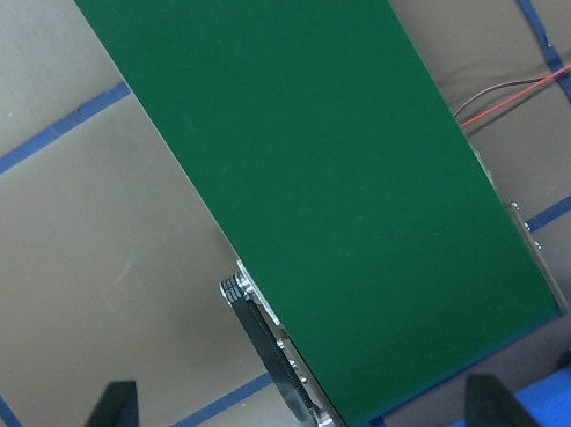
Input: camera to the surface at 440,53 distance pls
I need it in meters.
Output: 0.374 m.
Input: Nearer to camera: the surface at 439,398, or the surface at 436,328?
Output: The surface at 436,328.
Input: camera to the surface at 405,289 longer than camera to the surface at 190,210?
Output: No.
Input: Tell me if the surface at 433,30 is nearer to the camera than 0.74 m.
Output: Yes.
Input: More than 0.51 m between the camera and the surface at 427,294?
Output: No.
